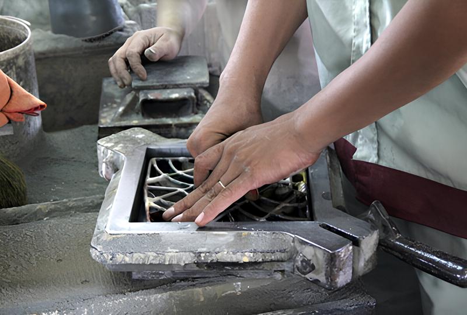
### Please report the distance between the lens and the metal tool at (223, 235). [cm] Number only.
97.7

